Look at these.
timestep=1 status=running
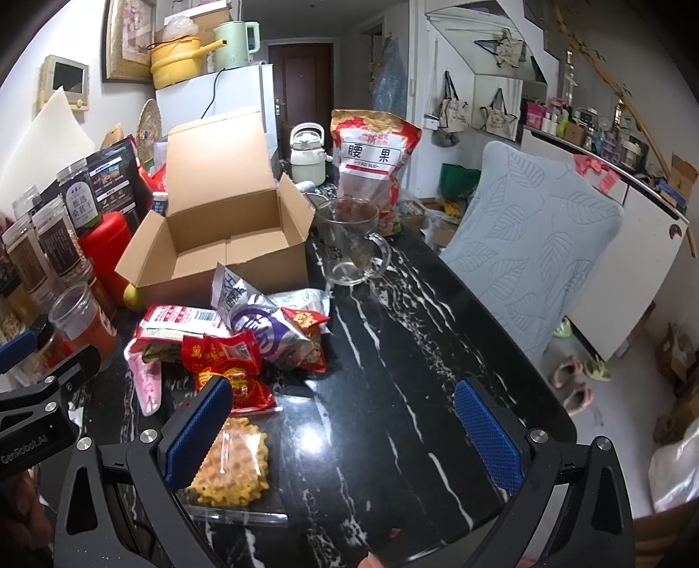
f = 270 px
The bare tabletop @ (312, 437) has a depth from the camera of 23.3 cm.
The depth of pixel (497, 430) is 7.0 cm.
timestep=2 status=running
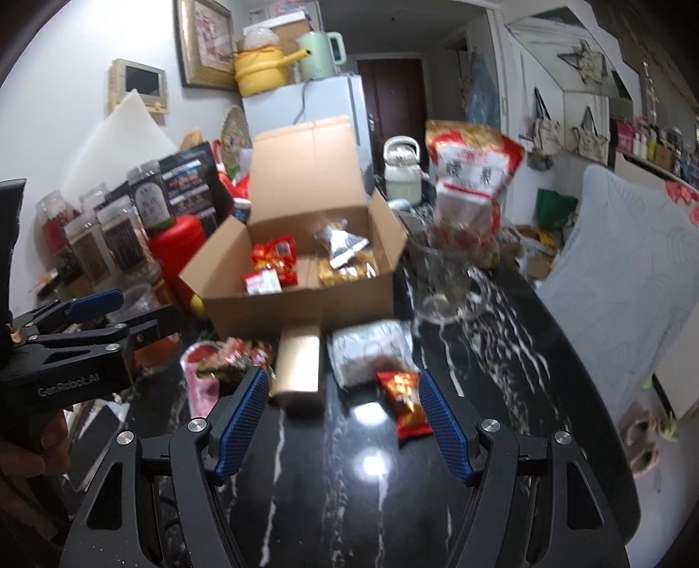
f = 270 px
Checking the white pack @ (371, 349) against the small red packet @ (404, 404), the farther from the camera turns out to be the white pack.
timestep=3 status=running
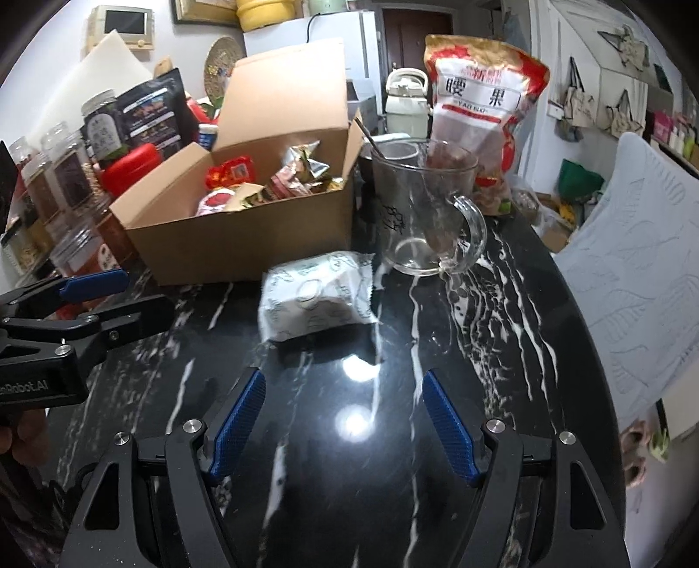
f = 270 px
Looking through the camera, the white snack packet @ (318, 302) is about 17.9 cm away.
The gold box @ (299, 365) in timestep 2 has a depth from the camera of 26.0 cm.
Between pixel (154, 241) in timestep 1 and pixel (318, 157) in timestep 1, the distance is 48.9 cm.
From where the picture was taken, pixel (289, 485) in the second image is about 19.4 cm away.
